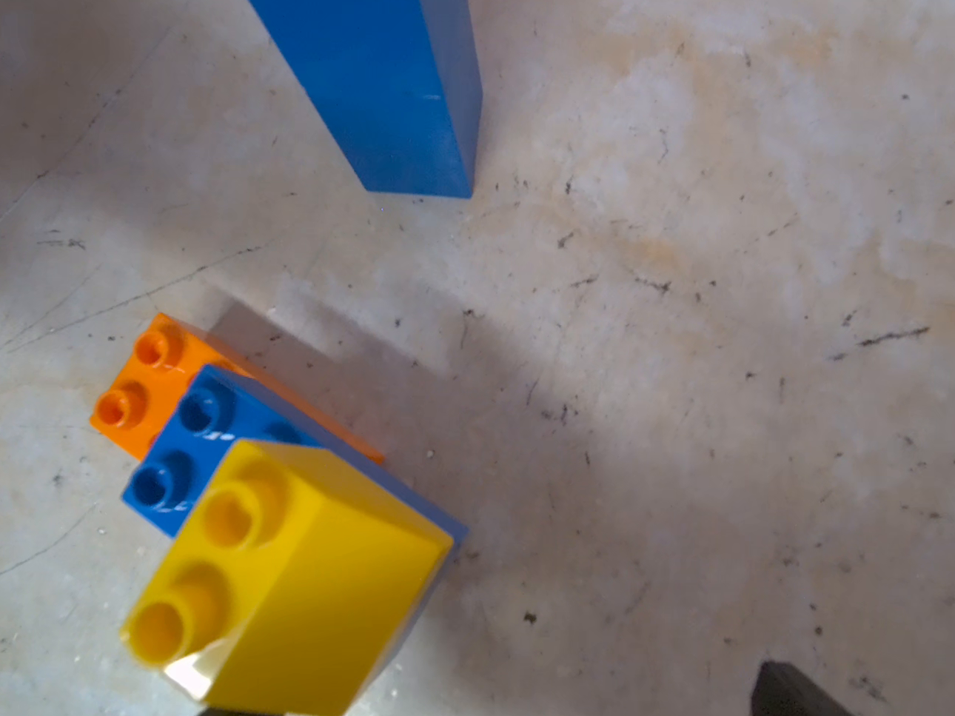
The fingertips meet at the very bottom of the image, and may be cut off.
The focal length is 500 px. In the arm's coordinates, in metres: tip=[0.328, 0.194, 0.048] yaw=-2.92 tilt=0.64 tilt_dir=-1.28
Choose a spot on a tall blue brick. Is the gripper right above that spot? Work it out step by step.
Tall blue brick: at (382, 56)
Going straight down, the gripper lands at: (522, 656)
Offset right in the image ≈ -0.028 m
Offset up in the image ≈ 0.122 m
Image right, in the arm's axes = (cos(yaw), sin(yaw)) = (cos(-2.92), sin(-2.92)) = (-0.976, -0.220)
Image up, in the arm's axes = (-sin(yaw), cos(yaw)) = (0.220, -0.976)
Move = offset right × image right + offset up × image up = -0.028 × (-0.976, -0.220) + 0.122 × (0.220, -0.976) = (0.054, -0.113) m
Goal = tip + move = (0.328, 0.194) + (0.054, -0.113) = (0.382, 0.081) m
Length of the move = √(0.054² + (-0.113)²) = 0.125 m
Lined up (within 0.02 m)? 0.125 ≥ 0.02, so no
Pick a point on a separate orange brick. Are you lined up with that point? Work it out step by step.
Separate orange brick: at (175, 349)
Going straight down, the gripper lands at: (522, 656)
Offset right in the image ≈ -0.087 m
Offset up in the image ≈ 0.072 m
Image right, in the arm's axes = (cos(yaw), sin(yaw)) = (cos(-2.92), sin(-2.92)) = (-0.976, -0.220)
Image up, in the arm's axes = (-sin(yaw), cos(yaw)) = (0.220, -0.976)
Move = offset right × image right + offset up × image up = -0.087 × (-0.976, -0.220) + 0.072 × (0.220, -0.976) = (0.101, -0.051) m
Goal = tip + move = (0.328, 0.194) + (0.101, -0.051) = (0.429, 0.143) m
Length of the move = √(0.101² + (-0.051)²) = 0.113 m
Lined up (within 0.02 m)? 0.113 ≥ 0.02, so no
